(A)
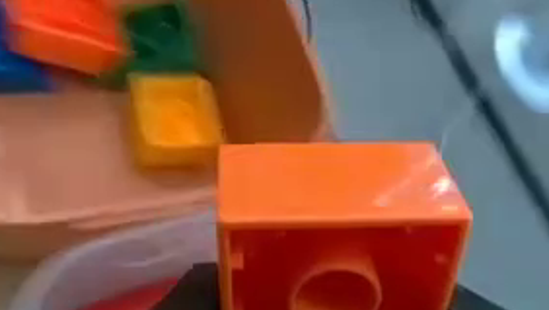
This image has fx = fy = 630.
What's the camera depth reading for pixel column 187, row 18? The camera is separated from pixel column 187, row 18 by 28 cm.
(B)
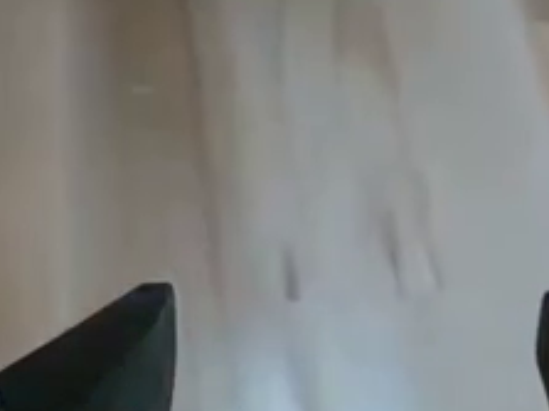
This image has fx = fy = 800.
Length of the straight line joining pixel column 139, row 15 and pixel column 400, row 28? Measured point to point, pixel column 139, row 15 and pixel column 400, row 28 are 7 cm apart.
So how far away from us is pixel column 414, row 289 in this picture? Pixel column 414, row 289 sits 19 cm from the camera.
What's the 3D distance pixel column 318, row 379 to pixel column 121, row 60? The distance of pixel column 318, row 379 from pixel column 121, row 60 is about 9 cm.
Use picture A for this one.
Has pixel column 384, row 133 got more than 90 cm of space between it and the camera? yes
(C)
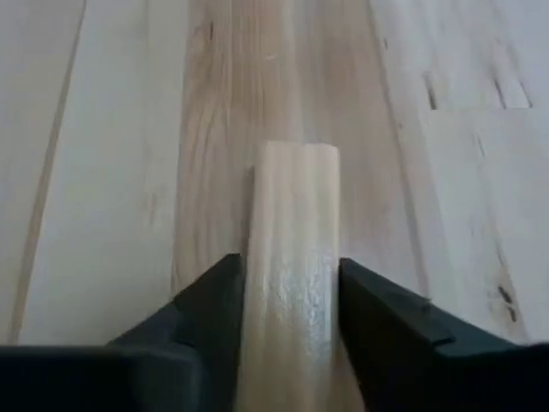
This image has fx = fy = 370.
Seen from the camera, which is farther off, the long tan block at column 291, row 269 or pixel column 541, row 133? Checking the long tan block at column 291, row 269 against pixel column 541, row 133, the farther from the camera turns out to be pixel column 541, row 133.
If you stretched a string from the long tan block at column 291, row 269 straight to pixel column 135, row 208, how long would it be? distance from the long tan block at column 291, row 269 to pixel column 135, row 208 is roughly 5 cm
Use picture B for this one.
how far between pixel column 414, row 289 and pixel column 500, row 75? The vector from pixel column 414, row 289 to pixel column 500, row 75 has a length of 7 cm.
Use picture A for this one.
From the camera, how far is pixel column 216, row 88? The z-distance from the camera to pixel column 216, row 88 is 29 cm.
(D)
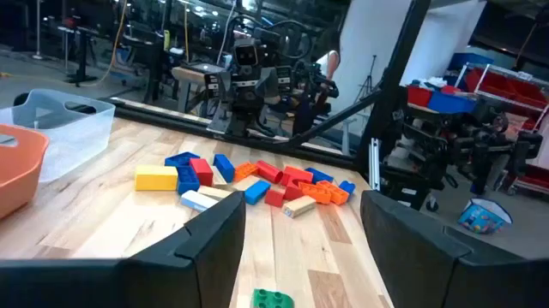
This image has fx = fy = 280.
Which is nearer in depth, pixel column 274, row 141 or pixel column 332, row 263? Pixel column 274, row 141 and pixel column 332, row 263 differ in depth, and the closer of them is pixel column 332, row 263.
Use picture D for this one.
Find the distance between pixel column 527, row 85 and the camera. Looking through the camera, pixel column 527, row 85 is about 262 cm away.
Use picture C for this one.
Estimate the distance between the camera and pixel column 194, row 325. Measured from the camera, pixel column 194, row 325 is 7 cm away.
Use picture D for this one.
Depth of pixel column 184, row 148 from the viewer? The depth at pixel column 184, row 148 is 52 cm.
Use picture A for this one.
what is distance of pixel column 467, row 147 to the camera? The distance between the lens and pixel column 467, row 147 is 160 cm.
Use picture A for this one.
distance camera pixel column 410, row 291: Pixel column 410, row 291 lies at roughly 8 cm from the camera.
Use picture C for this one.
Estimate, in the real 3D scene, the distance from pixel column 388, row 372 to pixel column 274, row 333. The Euclidean distance from pixel column 388, row 372 to pixel column 274, row 333 measures 3 cm.
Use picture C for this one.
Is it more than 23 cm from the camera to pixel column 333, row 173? no
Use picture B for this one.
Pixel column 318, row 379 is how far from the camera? The depth of pixel column 318, row 379 is 18 cm.
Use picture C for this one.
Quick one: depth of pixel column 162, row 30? The distance between the lens and pixel column 162, row 30 is 13 cm.
